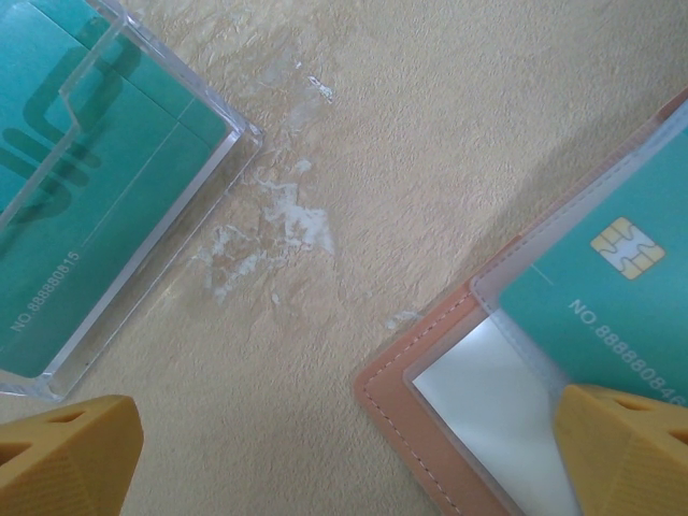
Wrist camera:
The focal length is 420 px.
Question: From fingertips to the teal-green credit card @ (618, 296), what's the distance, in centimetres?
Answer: 6.4 cm.

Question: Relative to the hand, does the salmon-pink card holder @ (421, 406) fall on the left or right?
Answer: Right.

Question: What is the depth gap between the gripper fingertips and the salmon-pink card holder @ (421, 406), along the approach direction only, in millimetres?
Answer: 8 mm.

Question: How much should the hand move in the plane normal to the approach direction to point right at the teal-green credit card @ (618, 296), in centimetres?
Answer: Right by 5.8 cm; up by 2.6 cm.

